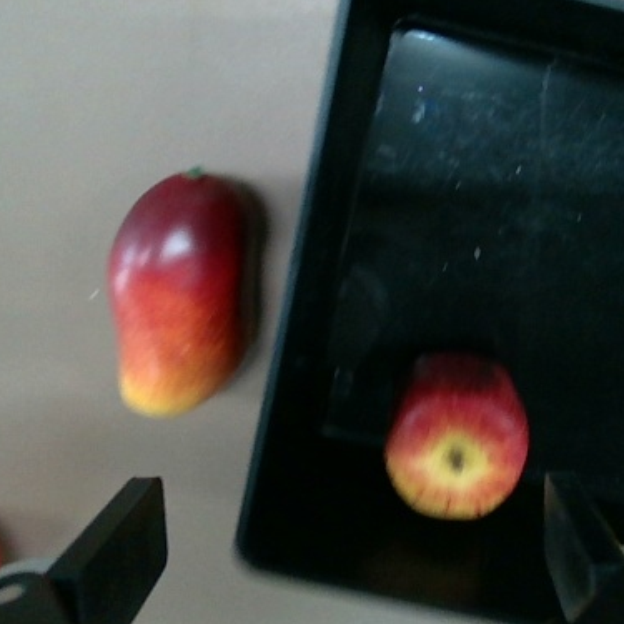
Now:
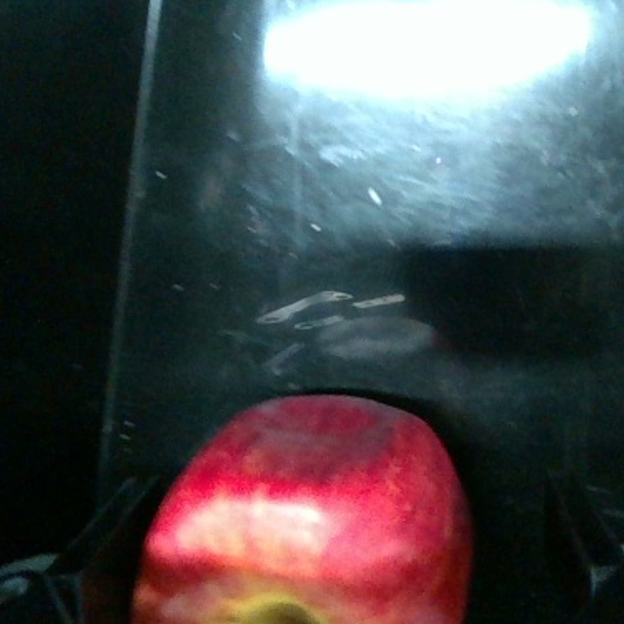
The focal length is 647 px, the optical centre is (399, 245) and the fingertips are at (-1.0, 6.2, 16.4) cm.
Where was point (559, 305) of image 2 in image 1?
[564, 310]
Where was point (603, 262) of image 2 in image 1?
[587, 291]
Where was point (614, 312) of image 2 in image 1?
[591, 314]
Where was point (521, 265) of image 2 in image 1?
[546, 292]
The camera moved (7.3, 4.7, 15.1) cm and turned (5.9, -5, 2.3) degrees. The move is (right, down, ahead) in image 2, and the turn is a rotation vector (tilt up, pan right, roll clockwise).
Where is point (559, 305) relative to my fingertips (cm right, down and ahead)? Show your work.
Match in image 1: (564, 310)
Lens distortion: small
Without the rotation = (564, 310) rotated by (-5.9, 5, -2.3) degrees = (633, 373)
Disparity in x = 633 - 559 = 74 px
Pixels from centre = 633 - 399 = 234 px
Depth = (focal length * move right - pixels from centre * move ahead) / disparity = (647 * 7.3 - 234 * 15.1) / 74 = (4723.1 - 3533.4) / 74 = 1189.7 / 74 = 16.1 cm
Right of the camera = (x - centre x) * depth / focal length = (559 - 399) * 16.1 / 647 = 4.0 cm
Down from the camera = (y - centre y) * depth / focal length = (305 - 245) * 16.1 / 647 = 1.5 cm
Offset = (right, down, depth) - fingertips = (4.0, 1.5, 16.1) - (-1.0, 6.2, 16.4) = (5.0, -4.7, -0.3) cm
Would closing now pinch that exact spot? no
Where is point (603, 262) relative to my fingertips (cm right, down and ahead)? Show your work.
Match in image 1: (587, 291)
Lens distortion: small
Without the rotation = (587, 291) rotated by (-5.9, 5, -2.3) degrees = (656, 352)
Disparity in y = 352 - 262 = 90 px
Pixels from centre = 352 - 245 = 107 px
Depth = (focal length * move down - pixels from centre * move ahead) / disparity = (647 * 4.7 - 107 * 15.1) / 90 = (3040.9 - 1615.7) / 90 = 1425.2 / 90 = 15.8 cm
Right of the camera = (x - centre x) * depth / focal length = (603 - 399) * 15.8 / 647 = 5.0 cm
Down from the camera = (y - centre y) * depth / focal length = (262 - 245) * 15.8 / 647 = 0.4 cm
Offset = (right, down, depth) - fingertips = (5.0, 0.4, 15.8) - (-1.0, 6.2, 16.4) = (6.0, -5.8, -0.6) cm
Would closing now pinch that exact spot? no
